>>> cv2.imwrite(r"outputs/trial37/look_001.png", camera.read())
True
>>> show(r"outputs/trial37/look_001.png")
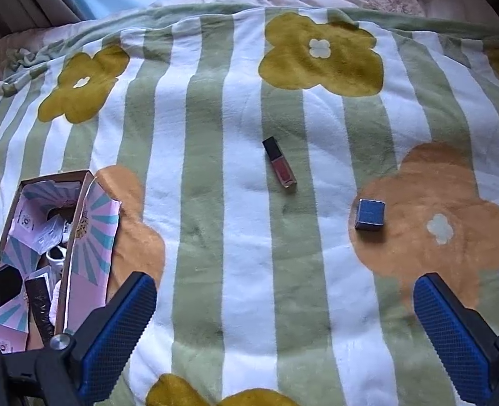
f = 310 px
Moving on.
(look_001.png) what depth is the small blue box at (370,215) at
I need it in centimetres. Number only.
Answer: 40.9
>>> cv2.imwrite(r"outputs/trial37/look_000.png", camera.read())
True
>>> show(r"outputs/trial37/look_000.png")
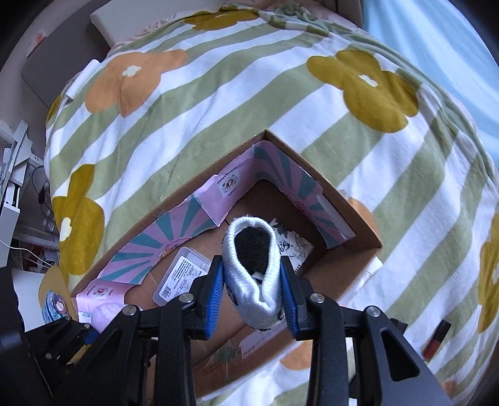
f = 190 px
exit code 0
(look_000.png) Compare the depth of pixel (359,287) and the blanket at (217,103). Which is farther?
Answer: blanket at (217,103)
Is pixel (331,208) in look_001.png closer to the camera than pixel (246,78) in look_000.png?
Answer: Nope.
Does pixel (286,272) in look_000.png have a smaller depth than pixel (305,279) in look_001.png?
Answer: Yep.
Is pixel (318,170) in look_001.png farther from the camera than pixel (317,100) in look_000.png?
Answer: Yep.
